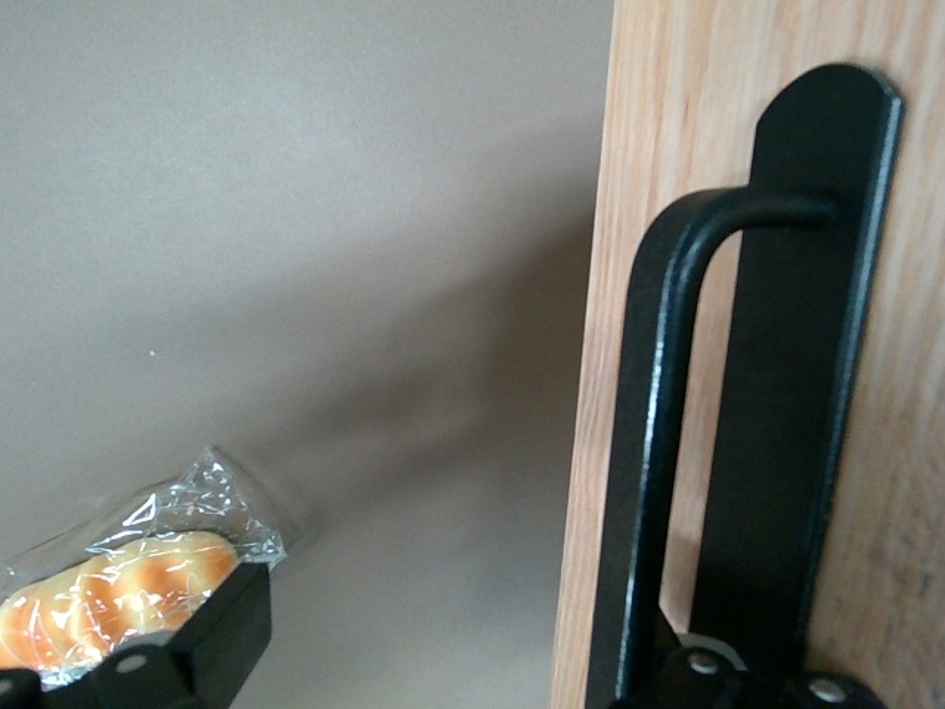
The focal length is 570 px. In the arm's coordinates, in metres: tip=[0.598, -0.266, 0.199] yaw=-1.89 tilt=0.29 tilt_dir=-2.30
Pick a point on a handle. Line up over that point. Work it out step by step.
Handle: at (650, 443)
Going straight down, the gripper lands at: (367, 364)
Gap right in the image ≈ 0.022 m
Gap up in the image ≈ 0.058 m (as if seen from straight overhead; perspective puts the point's pixel below the landing spot)
Image right, in the arm's axes = (cos(yaw), sin(yaw)) = (cos(-1.89), sin(-1.89)) = (-0.314, -0.949)
Image up, in the arm's axes = (-sin(yaw), cos(yaw)) = (0.949, -0.314)
Move = gap right × image right + gap up × image up = 0.022 × (-0.314, -0.949) + 0.058 × (0.949, -0.314) = (0.048, -0.039) m
Goal = tip + move = (0.598, -0.266) + (0.048, -0.039) = (0.646, -0.305) m
Length of the move = √(0.048² + (-0.039)²) = 0.062 m
Lined up already (within 0.02 m)? 0.062 ≥ 0.02, so no
